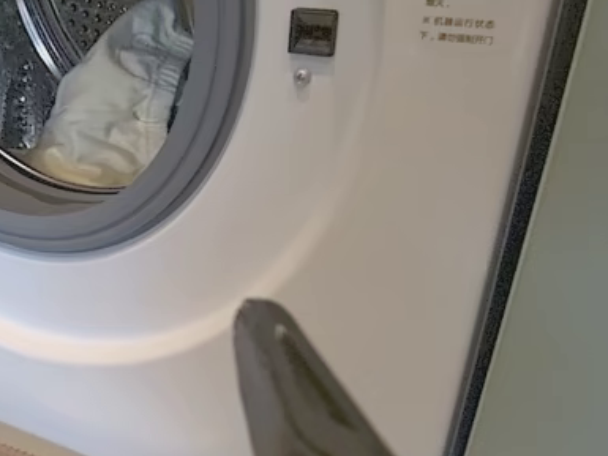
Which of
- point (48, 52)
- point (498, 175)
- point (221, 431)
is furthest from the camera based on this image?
point (48, 52)

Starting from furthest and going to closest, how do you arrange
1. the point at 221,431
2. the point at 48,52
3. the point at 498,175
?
the point at 48,52 → the point at 221,431 → the point at 498,175

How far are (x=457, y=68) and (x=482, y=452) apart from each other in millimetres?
212

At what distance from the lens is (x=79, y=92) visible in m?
0.619

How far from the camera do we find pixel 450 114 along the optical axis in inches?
14.54

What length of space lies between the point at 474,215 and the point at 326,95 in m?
0.089

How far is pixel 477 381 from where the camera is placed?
0.435 metres

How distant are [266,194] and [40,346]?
22.9cm

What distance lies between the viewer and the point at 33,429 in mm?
593

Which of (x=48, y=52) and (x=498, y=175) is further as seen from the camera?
(x=48, y=52)

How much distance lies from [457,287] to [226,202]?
0.129 metres

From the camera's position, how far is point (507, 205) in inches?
15.11

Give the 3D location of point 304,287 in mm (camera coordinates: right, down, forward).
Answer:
(-1, 33, 437)

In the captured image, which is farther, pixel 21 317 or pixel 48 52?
pixel 48 52

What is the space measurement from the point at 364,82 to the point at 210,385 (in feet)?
0.718

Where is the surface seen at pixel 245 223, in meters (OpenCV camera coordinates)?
(-0.034, -0.002, 0.451)

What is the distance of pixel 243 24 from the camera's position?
15.63 inches

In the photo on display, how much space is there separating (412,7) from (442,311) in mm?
153

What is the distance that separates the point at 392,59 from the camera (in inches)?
14.37

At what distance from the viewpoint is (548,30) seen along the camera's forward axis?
0.343 meters

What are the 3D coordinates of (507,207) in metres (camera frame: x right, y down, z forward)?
(0.087, -0.009, 0.384)

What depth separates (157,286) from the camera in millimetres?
498

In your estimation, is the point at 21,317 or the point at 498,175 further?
the point at 21,317
